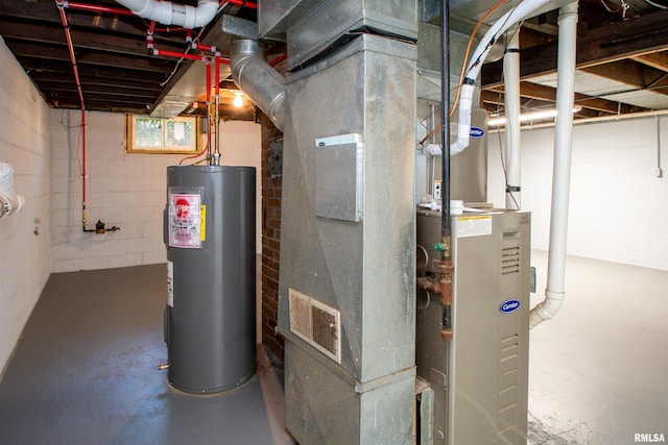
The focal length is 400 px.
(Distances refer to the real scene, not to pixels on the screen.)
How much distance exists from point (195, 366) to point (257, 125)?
18.1 ft

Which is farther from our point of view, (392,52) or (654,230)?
(654,230)

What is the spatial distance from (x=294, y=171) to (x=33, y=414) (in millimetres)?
2057

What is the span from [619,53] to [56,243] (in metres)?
6.95

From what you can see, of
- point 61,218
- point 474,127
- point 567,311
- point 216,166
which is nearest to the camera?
point 474,127

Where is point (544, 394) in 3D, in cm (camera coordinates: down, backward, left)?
(110, -255, -134)

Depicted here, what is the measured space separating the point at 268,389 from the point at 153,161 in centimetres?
501

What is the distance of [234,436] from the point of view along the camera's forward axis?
6.90 feet

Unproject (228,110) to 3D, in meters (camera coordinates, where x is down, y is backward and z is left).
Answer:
(-1.78, -6.38, 1.69)

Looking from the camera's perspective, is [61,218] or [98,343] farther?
[61,218]

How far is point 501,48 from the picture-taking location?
2.04 m

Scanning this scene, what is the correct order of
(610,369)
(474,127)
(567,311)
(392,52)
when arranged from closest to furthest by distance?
(392,52), (474,127), (610,369), (567,311)

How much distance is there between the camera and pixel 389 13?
1471mm

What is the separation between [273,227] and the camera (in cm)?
289

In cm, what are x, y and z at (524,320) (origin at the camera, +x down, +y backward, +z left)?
(45, -183, -87)

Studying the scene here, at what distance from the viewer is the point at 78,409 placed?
2.33m

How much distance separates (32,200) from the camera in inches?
163

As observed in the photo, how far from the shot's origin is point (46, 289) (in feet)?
16.0

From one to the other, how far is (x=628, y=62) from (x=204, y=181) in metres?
4.30

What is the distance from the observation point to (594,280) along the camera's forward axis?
17.8 ft

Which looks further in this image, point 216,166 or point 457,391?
point 216,166

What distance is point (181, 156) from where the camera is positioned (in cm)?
656

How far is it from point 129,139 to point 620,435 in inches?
262
